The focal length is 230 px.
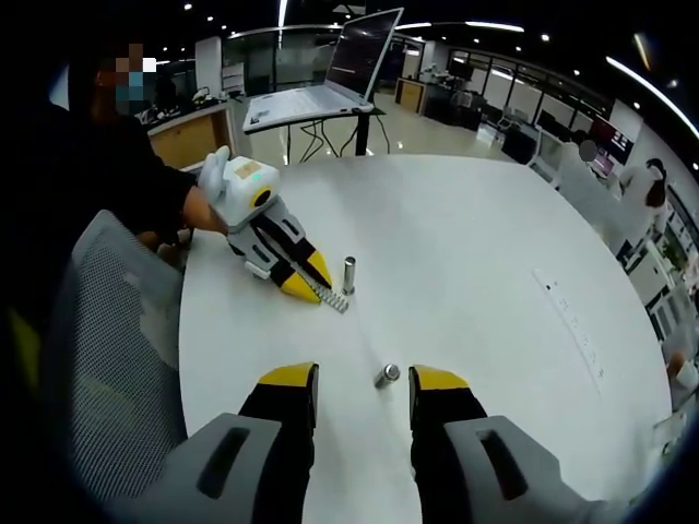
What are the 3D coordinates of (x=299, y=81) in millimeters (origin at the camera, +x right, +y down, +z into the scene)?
(-1397, -4399, 4057)

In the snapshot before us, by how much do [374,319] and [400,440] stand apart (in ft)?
0.470

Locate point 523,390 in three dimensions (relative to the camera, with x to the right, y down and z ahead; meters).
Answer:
(0.212, 0.159, 0.208)

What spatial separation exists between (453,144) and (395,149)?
4.057 ft

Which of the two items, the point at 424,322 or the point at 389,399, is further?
the point at 424,322

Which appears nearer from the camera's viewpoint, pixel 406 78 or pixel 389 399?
pixel 389 399

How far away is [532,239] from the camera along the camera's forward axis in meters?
0.406

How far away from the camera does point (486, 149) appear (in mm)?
3276

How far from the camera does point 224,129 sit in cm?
156.1

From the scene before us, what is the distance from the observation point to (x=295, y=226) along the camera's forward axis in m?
0.272

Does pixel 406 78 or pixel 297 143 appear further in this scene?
pixel 406 78

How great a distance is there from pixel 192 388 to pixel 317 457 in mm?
157

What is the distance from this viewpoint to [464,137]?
11.631ft

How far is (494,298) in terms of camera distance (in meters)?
0.299

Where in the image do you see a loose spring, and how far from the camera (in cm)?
[331, 295], 28.1 cm

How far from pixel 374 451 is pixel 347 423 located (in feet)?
0.133

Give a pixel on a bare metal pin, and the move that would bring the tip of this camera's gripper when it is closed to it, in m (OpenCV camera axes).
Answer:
[350, 273], offset (-0.013, -0.054, 0.131)

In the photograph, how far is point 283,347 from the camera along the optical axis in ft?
0.768

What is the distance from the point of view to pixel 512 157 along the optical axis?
3.301 metres
